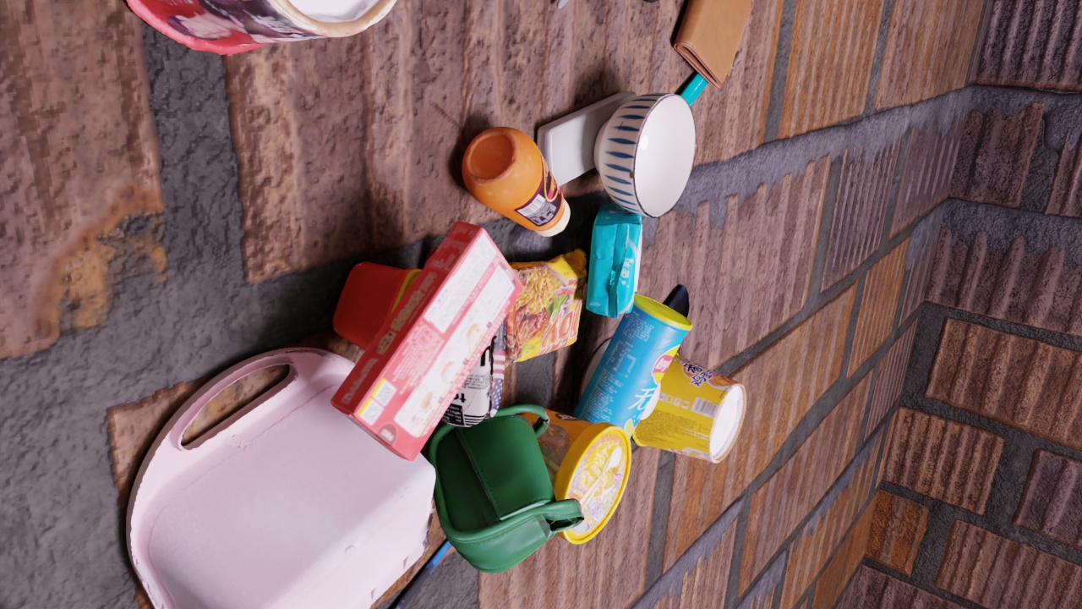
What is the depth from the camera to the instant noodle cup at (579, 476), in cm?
77.1
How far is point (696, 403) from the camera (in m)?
0.973
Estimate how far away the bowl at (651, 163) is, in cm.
74.9
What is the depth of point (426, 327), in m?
0.517
